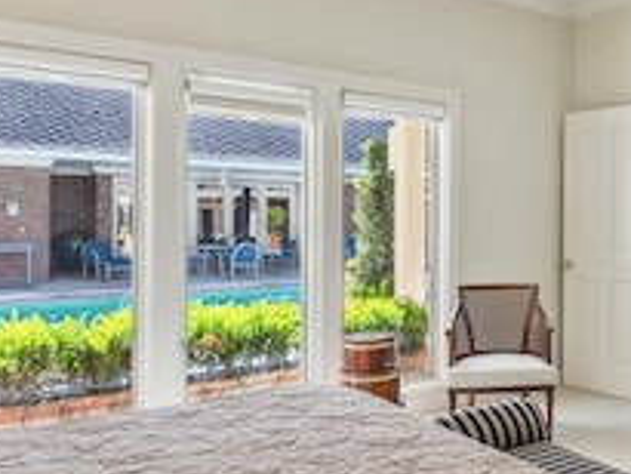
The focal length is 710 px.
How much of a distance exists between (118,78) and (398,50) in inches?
60.8

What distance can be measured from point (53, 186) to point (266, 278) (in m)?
1.10

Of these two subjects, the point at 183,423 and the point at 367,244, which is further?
the point at 367,244

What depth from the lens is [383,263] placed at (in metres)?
4.63

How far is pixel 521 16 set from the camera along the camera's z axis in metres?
4.85

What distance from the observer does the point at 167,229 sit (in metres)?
4.09

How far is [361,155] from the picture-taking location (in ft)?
14.9

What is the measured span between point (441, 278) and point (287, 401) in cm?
246

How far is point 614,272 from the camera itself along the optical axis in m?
4.56

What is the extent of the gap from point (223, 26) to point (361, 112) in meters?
0.90

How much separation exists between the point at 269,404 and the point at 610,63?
3.64 meters

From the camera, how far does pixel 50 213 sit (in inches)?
159

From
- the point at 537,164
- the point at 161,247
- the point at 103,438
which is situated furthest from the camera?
the point at 537,164

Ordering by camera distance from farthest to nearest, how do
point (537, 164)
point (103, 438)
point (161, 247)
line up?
point (537, 164) > point (161, 247) > point (103, 438)

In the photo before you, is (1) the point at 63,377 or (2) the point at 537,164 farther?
(2) the point at 537,164

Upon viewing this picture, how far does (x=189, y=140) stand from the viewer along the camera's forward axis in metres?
4.17

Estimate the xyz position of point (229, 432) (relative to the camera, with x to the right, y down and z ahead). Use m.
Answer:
(-0.19, 0.52, 2.12)

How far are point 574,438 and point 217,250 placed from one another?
222 centimetres

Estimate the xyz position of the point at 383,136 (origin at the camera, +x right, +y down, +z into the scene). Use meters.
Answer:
(0.47, -0.64, 4.61)

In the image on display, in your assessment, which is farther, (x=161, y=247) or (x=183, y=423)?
(x=161, y=247)

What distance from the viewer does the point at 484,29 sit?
15.5 ft

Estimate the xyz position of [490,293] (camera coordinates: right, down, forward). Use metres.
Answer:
(1.10, 0.36, 4.37)

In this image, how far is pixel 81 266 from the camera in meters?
4.08
